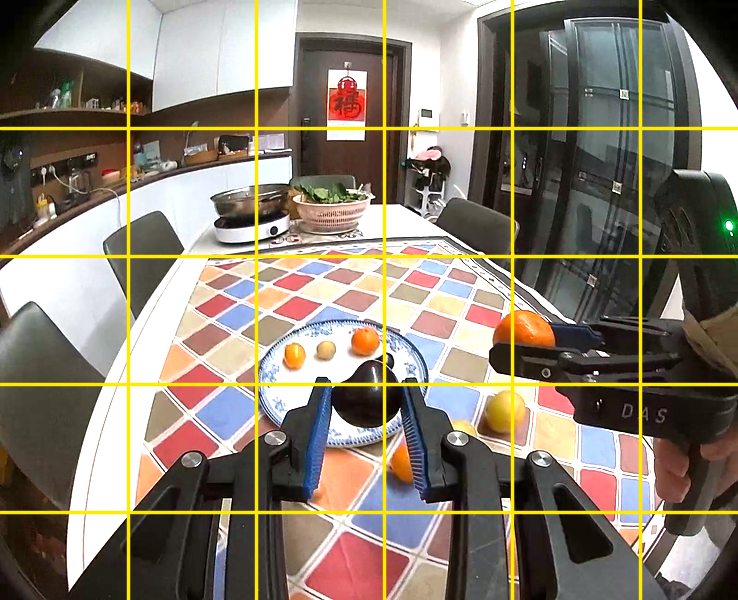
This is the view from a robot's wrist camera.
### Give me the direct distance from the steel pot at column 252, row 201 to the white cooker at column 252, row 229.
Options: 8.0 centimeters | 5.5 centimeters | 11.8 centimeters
8.0 centimeters

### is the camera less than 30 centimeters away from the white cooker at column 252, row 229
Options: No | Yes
No

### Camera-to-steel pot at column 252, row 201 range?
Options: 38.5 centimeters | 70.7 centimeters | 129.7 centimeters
70.7 centimeters

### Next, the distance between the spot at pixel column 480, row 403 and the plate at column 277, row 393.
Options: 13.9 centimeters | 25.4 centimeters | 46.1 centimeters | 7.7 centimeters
25.4 centimeters

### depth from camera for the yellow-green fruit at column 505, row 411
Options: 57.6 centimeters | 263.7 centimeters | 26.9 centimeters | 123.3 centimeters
26.9 centimeters

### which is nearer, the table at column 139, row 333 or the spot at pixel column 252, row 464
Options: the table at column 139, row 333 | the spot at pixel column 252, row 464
the spot at pixel column 252, row 464

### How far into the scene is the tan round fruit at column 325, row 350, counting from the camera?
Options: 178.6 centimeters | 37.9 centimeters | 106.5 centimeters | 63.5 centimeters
37.9 centimeters

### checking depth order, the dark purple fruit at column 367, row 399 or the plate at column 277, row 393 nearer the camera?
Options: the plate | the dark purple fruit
the dark purple fruit

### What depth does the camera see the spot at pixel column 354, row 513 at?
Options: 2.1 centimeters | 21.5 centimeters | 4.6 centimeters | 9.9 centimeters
21.5 centimeters

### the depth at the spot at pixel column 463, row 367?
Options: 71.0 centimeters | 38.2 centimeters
38.2 centimeters

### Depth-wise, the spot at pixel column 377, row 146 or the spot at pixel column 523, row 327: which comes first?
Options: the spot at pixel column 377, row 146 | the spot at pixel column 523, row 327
the spot at pixel column 523, row 327

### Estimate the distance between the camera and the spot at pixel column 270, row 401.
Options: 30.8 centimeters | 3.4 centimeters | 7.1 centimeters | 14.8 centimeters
30.8 centimeters

